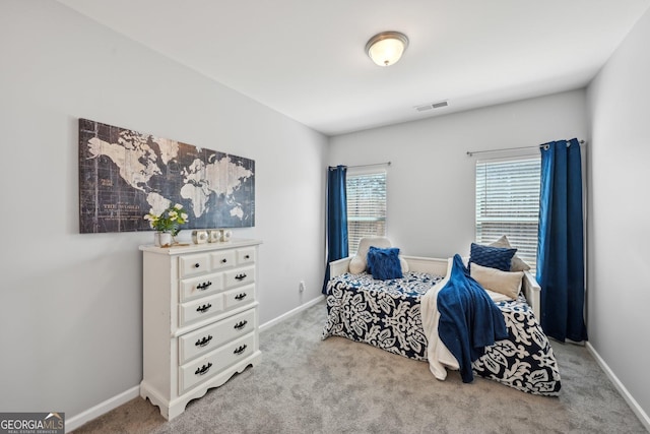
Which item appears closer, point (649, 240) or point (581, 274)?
point (649, 240)

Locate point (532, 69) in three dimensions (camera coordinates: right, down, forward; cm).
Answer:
(181, -128, 233)

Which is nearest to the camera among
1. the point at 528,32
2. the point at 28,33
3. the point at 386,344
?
the point at 28,33

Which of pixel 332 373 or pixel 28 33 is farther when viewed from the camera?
pixel 332 373

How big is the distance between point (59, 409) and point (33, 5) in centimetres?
233

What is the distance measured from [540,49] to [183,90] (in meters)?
2.85

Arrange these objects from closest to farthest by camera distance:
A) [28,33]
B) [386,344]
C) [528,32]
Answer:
[28,33] < [528,32] < [386,344]

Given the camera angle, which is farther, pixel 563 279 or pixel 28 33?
pixel 563 279

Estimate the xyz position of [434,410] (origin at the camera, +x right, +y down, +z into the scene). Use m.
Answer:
(0.73, 1.29, 1.79)

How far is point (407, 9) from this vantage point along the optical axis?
165cm

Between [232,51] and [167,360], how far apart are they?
2.26 metres

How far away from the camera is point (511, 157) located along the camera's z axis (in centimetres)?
297

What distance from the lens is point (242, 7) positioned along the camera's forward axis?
5.34 feet

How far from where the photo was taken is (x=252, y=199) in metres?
2.86

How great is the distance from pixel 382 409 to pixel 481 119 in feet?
10.3

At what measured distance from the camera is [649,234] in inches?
63.7

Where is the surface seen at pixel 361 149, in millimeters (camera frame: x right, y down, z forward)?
(535, -995, 3982)

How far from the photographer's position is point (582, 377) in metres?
2.11

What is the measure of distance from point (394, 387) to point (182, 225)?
6.87 feet

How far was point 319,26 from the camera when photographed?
1.80 meters

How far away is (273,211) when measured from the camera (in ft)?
10.4

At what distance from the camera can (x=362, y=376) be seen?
7.10ft

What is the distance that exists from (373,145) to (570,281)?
2.69 m
